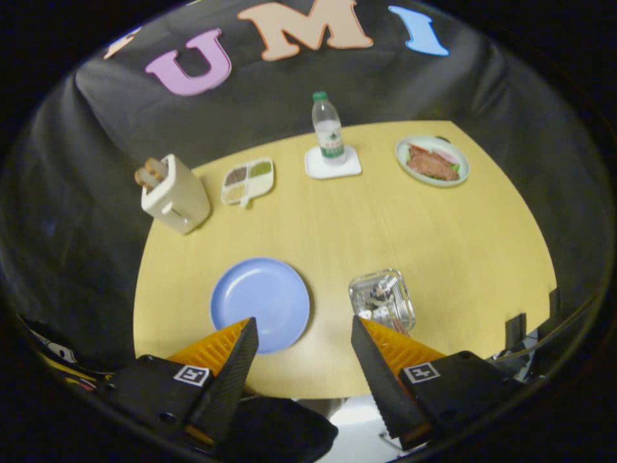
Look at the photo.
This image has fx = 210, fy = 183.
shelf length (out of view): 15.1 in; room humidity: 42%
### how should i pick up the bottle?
grip it gently around the middle, keeping it upright

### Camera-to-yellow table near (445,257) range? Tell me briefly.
Somewhere near 0.329 meters.

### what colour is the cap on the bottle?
green

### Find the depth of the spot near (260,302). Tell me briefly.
Approximately 0.369 meters.

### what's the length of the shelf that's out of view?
the shelf is noted as 15.1 in long.

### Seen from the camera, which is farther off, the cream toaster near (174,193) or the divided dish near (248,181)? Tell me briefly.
The divided dish, by depth.

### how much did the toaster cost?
can't tell from a photo

